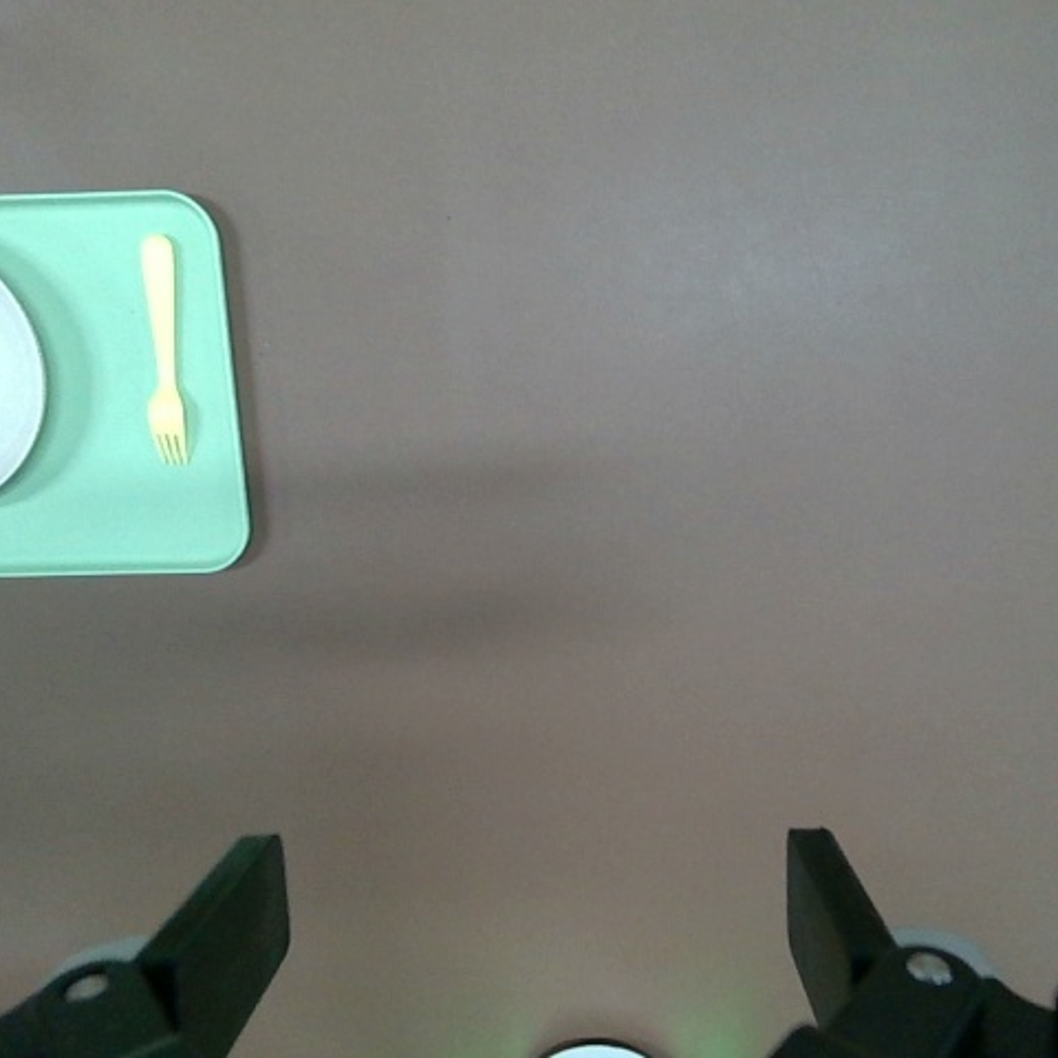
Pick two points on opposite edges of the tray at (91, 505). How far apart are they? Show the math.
Real size ≈ 26.8 cm
Edge pixels: (58, 196), (66, 575)
Apparent size = √((66 − 58)² + (575 − 196)²) = 379 px
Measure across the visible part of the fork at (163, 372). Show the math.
Real size ≈ 15.7 cm
Edge pixels: (153, 234), (170, 463)
Apparent size = √((170 − 153)² + (463 − 234)²) = 230 px
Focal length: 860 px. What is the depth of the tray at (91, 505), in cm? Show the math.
Distance = focal length × real size / apparent size = 860 × 26.8 / 379 = 60.8 cm
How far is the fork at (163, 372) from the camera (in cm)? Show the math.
Distance = focal length × real size / apparent size = 860 × 15.7 / 230 = 58.7 cm
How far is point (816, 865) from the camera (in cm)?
13.1
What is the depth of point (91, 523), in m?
0.62
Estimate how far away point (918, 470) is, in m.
0.60
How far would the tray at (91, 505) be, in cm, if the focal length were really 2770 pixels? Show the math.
Distance = focal length × real size / apparent size = 2770 × 26.8 / 379 = 195.9 cm
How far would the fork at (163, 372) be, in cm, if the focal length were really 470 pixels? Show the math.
Distance = focal length × real size / apparent size = 470 × 15.7 / 230 = 32.1 cm
